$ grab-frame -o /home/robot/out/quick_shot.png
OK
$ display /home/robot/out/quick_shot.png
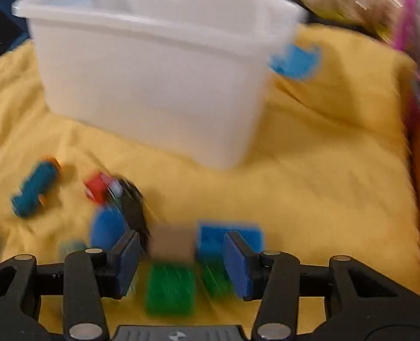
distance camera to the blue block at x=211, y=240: 22.7 centimeters
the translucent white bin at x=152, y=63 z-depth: 25.0 centimeters
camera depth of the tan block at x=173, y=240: 21.8 centimeters
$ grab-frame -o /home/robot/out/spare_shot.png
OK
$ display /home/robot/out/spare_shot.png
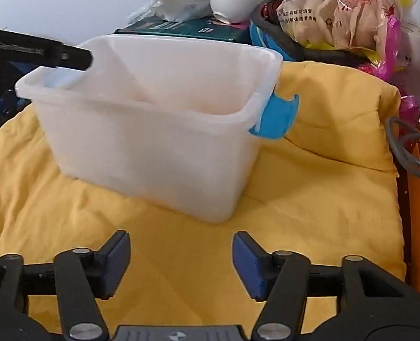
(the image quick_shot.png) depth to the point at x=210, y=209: 27.6 centimeters
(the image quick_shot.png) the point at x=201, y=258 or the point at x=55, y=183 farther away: the point at x=55, y=183
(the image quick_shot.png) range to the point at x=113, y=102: 29.9 centimeters
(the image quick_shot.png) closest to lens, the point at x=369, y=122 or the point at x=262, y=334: the point at x=262, y=334
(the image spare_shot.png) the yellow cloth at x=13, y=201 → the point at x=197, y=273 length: 24.9 centimeters
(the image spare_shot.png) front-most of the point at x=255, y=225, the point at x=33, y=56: the point at x=33, y=56
